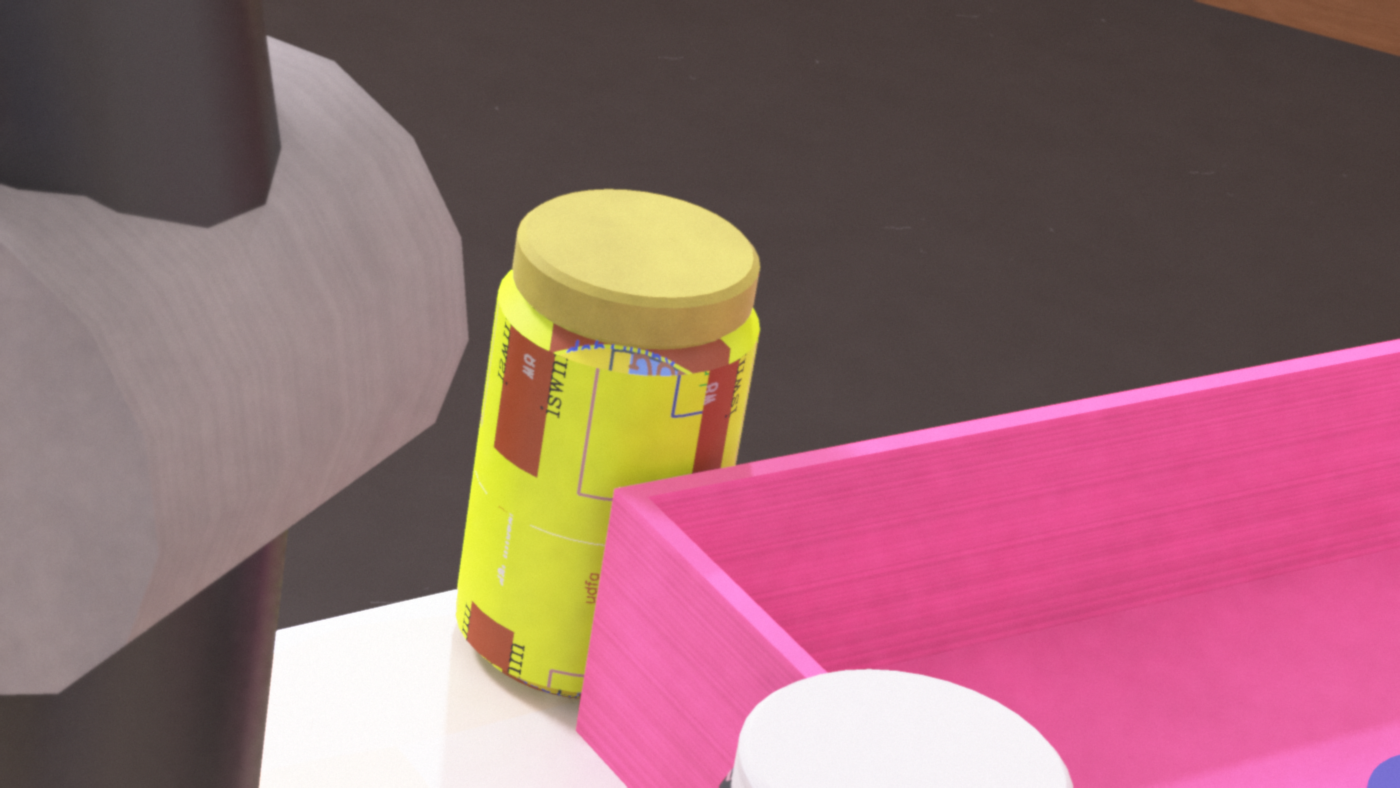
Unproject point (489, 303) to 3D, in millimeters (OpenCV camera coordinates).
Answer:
(-160, -69, 2781)

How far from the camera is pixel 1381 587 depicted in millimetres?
1084

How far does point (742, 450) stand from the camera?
2.643 m

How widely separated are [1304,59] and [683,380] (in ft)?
8.551

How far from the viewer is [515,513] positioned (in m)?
0.950

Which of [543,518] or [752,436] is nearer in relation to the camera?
[543,518]

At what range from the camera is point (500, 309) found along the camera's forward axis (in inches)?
37.06

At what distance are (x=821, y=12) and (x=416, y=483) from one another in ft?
3.230

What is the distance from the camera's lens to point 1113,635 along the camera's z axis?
1038mm

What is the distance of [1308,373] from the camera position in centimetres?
104.3

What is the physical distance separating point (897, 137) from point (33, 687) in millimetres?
2504

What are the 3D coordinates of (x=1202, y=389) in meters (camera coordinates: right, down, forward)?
(0.141, -0.001, 1.021)

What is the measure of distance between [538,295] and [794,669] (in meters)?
0.125

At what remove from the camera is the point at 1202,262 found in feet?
9.941

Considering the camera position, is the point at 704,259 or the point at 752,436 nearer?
the point at 704,259

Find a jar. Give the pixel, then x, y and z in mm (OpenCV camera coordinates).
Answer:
(596, 408), at (-26, 4, 926)

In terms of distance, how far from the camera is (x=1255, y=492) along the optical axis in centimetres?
105.6

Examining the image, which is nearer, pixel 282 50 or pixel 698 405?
pixel 282 50
